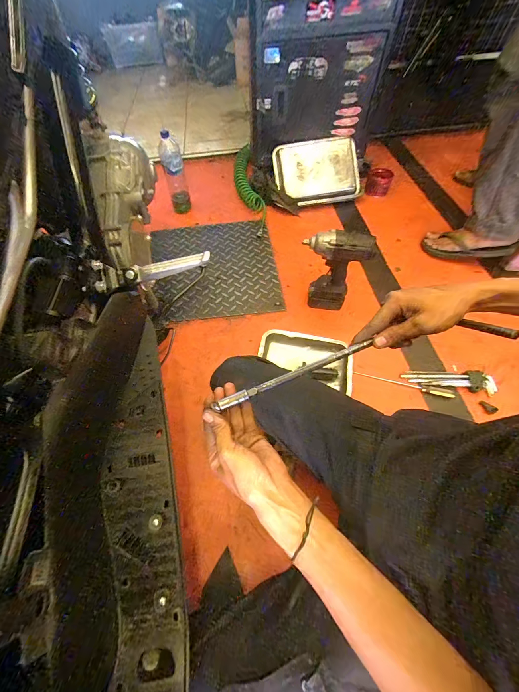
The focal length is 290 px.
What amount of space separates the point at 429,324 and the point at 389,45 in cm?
130.1

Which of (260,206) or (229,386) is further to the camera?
(260,206)

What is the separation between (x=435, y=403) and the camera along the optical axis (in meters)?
0.802

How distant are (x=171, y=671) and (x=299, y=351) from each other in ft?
2.181

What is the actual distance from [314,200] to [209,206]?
0.488 meters

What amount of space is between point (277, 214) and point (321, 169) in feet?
0.790

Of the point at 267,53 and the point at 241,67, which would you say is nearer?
the point at 267,53

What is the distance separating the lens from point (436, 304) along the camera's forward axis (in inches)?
13.59

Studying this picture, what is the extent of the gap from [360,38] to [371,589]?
4.688ft

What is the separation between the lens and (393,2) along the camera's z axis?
88.5 centimetres

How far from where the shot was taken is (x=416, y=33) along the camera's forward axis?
3.594ft

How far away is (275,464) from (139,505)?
10.50 inches

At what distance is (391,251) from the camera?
3.619ft

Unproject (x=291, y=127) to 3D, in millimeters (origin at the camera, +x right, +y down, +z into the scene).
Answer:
(130, -912, 1153)

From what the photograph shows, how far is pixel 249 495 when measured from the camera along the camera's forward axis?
0.308 metres

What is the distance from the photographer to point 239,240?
1110 mm

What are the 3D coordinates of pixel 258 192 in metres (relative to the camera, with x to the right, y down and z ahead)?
(-0.008, -0.680, 1.223)

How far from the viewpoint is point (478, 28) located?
4.301 ft

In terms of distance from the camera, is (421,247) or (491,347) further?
(421,247)

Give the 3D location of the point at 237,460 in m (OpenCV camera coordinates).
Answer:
(-0.026, 0.122, 0.317)

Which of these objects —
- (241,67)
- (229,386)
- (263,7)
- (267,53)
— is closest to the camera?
(229,386)

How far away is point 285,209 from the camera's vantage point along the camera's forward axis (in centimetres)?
119.0

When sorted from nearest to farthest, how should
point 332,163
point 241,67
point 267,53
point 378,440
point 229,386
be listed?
1. point 229,386
2. point 378,440
3. point 267,53
4. point 332,163
5. point 241,67
